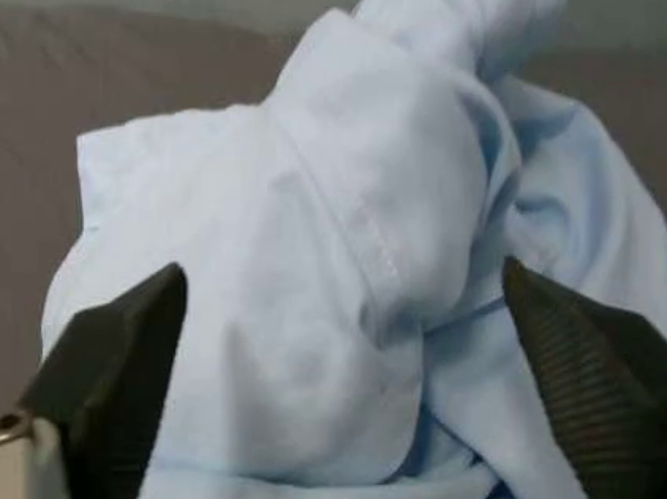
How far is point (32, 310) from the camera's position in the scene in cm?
30.4

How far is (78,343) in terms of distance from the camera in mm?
100

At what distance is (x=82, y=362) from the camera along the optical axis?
0.095 meters

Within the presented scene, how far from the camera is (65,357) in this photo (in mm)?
97
